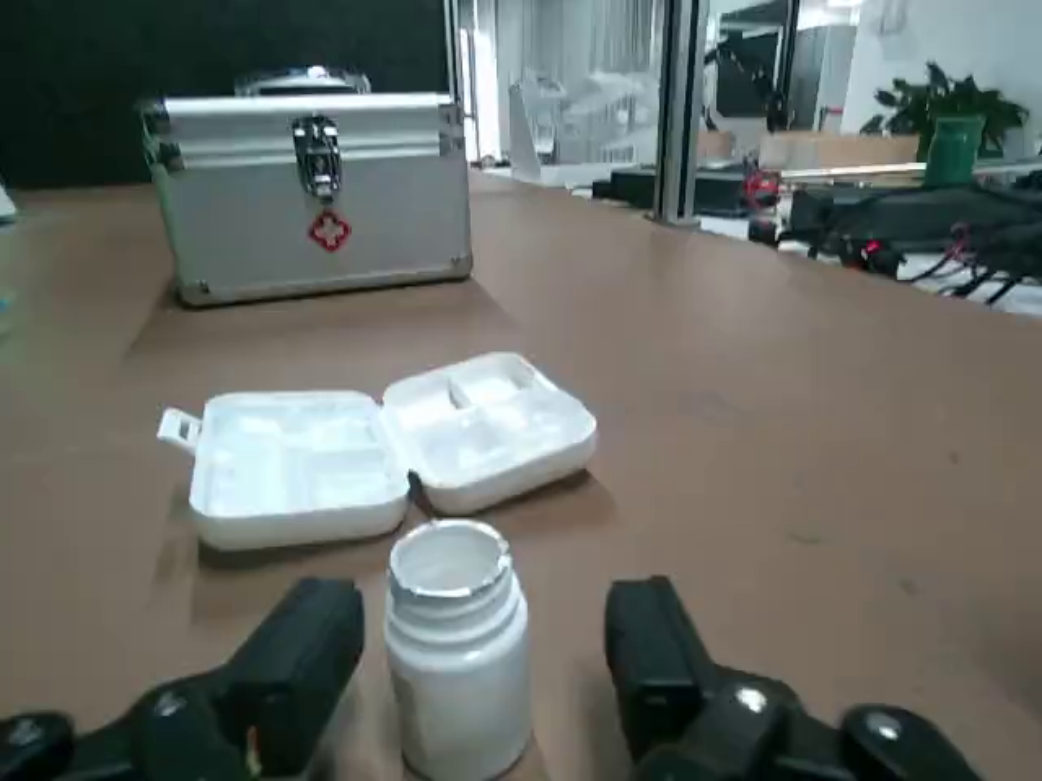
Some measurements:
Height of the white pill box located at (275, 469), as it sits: 3.0 centimeters
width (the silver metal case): 15.3 centimeters
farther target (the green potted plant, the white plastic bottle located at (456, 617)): the green potted plant
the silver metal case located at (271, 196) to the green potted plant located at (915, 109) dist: 358.9 centimeters
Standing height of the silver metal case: 15.1 centimeters
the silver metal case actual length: 23.9 centimeters
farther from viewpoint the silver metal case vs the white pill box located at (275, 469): the silver metal case
